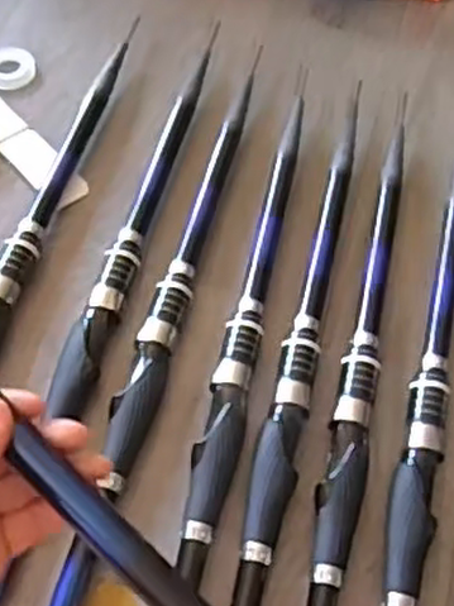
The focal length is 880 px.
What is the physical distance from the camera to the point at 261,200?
73.4 centimetres

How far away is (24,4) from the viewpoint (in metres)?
0.869

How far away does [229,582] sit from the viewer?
1.827 ft

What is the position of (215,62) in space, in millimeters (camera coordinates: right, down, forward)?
(-11, -219, 817)

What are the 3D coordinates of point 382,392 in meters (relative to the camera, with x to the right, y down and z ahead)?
(0.113, 0.066, 0.645)

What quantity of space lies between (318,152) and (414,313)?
6.90 inches

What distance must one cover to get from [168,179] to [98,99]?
3.69 inches

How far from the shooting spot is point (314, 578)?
55.8 centimetres

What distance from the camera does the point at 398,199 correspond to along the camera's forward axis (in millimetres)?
730

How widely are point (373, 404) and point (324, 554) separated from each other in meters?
0.116

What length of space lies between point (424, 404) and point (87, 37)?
1.559 feet

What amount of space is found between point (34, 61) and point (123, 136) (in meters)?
0.123

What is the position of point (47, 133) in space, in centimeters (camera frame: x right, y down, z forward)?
(-15.6, -14.7, 76.9)

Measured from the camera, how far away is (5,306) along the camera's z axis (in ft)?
2.158

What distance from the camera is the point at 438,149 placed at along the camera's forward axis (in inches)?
30.28

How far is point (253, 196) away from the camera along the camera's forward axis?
73.8 cm

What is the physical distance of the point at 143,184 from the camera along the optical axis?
721mm

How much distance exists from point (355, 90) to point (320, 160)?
9.6 cm
